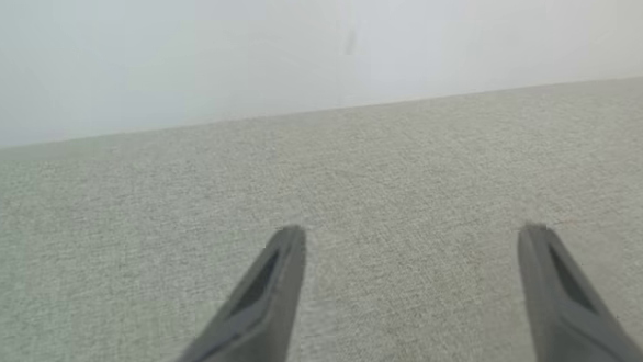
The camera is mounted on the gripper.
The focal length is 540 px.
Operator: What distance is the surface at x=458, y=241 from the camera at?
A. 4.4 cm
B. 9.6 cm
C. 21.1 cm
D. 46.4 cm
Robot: C
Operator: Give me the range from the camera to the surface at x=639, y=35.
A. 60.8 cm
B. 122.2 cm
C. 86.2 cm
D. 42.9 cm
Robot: A
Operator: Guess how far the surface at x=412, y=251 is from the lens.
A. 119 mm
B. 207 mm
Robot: B
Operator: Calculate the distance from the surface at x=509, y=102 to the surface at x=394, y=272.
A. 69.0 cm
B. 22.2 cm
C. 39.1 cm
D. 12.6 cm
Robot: B
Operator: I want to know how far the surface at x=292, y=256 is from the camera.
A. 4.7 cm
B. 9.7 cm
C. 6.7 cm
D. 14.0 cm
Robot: B
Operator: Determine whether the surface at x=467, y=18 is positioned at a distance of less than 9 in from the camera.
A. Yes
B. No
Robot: B
